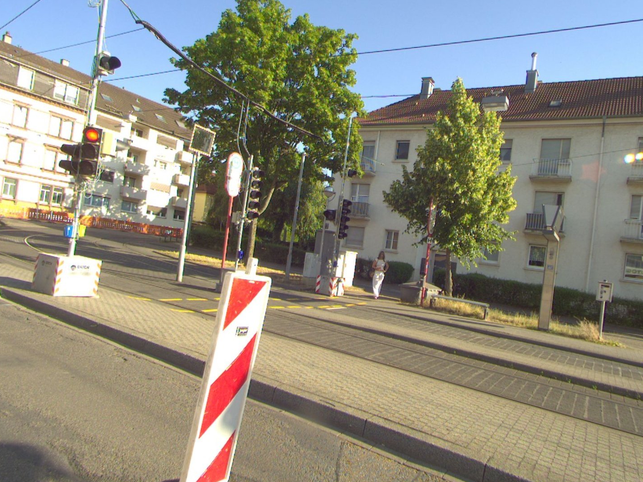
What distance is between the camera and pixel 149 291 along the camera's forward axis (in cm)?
1071

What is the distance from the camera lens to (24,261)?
1333cm

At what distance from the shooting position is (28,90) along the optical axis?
43380mm

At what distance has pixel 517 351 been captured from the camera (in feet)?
31.1

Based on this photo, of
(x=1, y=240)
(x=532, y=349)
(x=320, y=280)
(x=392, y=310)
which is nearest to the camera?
(x=532, y=349)

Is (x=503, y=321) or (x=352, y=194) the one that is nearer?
(x=503, y=321)

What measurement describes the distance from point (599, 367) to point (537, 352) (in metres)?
1.21

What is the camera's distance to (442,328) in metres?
11.7

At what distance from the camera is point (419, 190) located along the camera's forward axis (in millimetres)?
14793

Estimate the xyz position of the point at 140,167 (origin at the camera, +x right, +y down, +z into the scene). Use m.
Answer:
(-20.46, -8.06, 51.98)

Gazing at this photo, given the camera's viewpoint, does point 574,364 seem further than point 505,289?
No

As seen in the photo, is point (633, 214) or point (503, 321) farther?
point (633, 214)

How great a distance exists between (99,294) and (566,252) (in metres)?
22.6

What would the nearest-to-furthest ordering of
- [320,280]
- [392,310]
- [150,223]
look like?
[392,310] → [320,280] → [150,223]

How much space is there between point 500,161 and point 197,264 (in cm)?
1331

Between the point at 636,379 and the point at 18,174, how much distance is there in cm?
5003

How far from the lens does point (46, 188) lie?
50731mm

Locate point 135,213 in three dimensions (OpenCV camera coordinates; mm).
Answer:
(-21535, -3037, 53044)

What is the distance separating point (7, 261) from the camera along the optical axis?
489 inches

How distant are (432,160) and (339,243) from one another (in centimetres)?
478

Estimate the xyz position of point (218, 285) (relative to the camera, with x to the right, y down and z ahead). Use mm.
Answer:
(-3205, 1346, 14082)

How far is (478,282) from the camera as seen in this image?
21501mm

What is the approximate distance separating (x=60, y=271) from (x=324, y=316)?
522 centimetres
